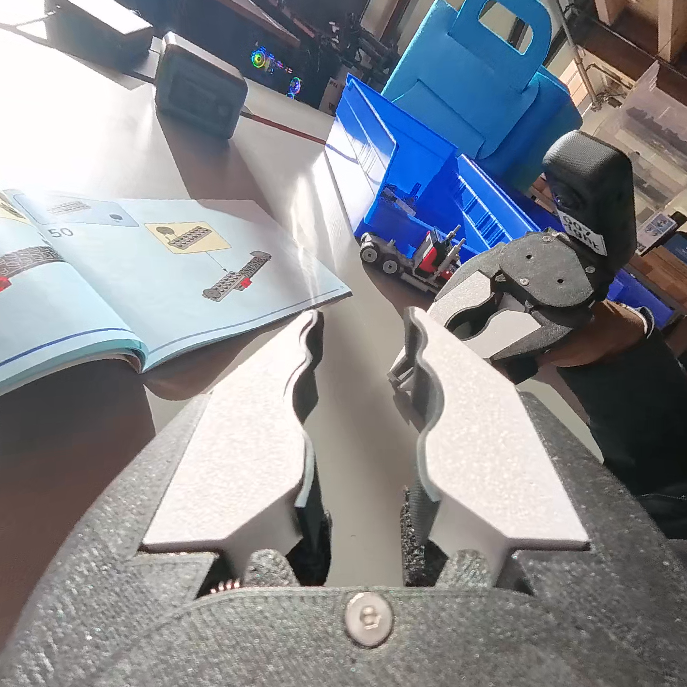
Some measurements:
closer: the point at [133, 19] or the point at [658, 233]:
the point at [133, 19]
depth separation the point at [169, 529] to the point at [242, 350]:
16.3cm
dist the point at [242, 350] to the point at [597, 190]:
21.1cm
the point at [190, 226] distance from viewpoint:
28.8cm
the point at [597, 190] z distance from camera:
19.8cm
